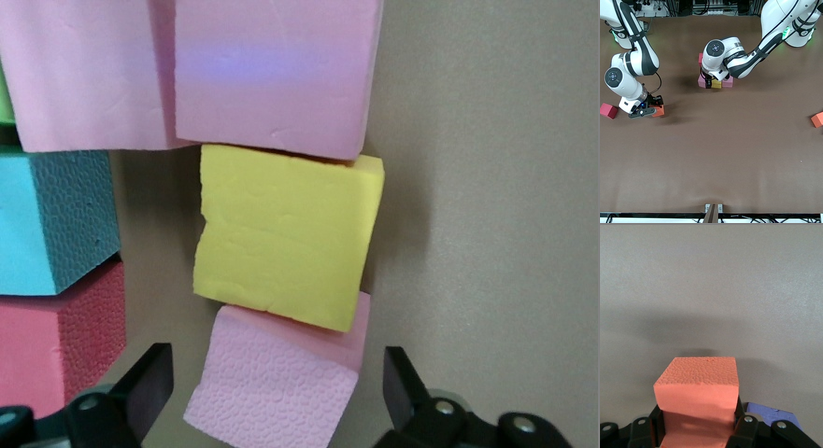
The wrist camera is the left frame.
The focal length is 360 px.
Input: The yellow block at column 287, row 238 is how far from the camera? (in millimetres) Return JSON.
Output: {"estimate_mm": 125}
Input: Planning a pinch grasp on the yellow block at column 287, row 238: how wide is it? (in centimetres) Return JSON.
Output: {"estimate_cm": 5.9}
